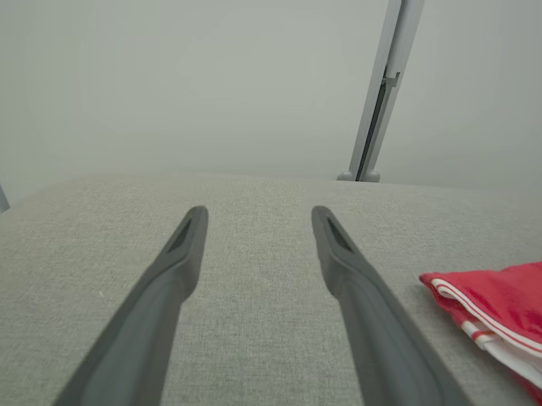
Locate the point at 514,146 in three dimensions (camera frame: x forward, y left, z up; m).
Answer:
(0.760, -0.686, 0.158)

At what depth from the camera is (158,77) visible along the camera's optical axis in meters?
0.63

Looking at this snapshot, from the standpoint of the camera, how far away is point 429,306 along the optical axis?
0.747ft

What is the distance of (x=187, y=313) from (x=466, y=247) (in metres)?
0.29

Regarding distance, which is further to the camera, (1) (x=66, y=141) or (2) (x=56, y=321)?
(1) (x=66, y=141)

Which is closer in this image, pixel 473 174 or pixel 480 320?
pixel 480 320

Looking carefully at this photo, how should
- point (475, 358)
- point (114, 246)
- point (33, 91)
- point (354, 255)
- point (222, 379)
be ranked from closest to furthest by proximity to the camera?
1. point (354, 255)
2. point (222, 379)
3. point (475, 358)
4. point (114, 246)
5. point (33, 91)

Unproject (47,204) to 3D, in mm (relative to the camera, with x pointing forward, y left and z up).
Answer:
(337, 281, -2)

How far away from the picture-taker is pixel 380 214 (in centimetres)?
34.9

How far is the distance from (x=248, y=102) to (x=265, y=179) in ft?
1.05

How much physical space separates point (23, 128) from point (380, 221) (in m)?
0.85

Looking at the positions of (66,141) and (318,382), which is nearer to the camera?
(318,382)

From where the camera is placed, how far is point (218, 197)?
14.36 inches

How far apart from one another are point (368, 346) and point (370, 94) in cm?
71.6

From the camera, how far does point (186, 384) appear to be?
6.57 inches

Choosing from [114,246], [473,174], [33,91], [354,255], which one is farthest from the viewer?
[473,174]

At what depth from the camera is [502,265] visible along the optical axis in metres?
0.28

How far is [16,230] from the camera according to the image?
0.29 m

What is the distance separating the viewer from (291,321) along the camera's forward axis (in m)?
0.21

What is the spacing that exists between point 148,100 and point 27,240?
18.92 inches

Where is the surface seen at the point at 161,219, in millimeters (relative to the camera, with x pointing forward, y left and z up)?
(309, 123, -18)

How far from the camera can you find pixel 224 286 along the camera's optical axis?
230mm

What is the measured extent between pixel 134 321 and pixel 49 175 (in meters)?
0.90
